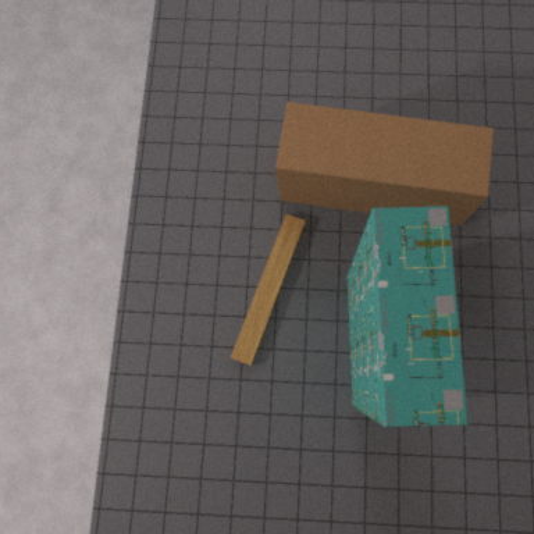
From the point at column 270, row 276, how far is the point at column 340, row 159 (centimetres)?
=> 15.5 centimetres
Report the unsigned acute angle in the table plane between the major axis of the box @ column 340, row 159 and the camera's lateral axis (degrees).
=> 9°
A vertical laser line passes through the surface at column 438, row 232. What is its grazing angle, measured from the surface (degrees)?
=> 90°
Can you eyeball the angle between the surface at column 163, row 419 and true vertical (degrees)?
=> 90°
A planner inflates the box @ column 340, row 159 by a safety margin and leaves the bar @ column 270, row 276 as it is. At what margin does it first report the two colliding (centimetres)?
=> 1.8 centimetres
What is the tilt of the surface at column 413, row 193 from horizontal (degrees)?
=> 89°
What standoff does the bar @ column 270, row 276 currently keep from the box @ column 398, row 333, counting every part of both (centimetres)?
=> 6.7 centimetres
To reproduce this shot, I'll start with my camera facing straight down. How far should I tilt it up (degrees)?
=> 13°
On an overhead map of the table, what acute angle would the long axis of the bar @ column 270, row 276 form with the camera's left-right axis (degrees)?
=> 69°
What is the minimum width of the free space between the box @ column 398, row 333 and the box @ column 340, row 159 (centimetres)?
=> 7.1 centimetres
